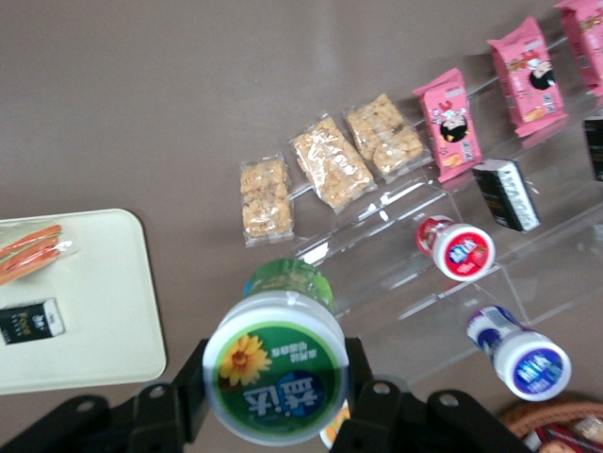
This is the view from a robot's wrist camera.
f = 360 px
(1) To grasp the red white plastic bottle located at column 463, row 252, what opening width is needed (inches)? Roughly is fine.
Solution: It measures about 2 in.
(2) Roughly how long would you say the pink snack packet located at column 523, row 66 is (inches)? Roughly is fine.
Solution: I'd put the pink snack packet located at column 523, row 66 at 5 in.
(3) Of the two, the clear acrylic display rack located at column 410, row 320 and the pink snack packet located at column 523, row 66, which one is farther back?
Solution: The more distant is the clear acrylic display rack.
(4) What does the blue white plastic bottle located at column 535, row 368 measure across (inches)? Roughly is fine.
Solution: 2 in
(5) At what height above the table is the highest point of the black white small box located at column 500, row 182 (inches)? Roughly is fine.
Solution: Its top is 6 in up.
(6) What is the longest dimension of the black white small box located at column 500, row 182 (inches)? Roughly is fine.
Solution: Approximately 3 in.
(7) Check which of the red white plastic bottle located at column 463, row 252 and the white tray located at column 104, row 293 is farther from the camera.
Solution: The white tray is farther.
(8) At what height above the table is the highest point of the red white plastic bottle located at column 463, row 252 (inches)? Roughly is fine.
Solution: It reaches 7 in.
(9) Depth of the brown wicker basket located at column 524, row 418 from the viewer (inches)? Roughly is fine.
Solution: 21 in from the camera.
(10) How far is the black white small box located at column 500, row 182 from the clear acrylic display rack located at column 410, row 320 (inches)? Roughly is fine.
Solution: Close to 10 in.
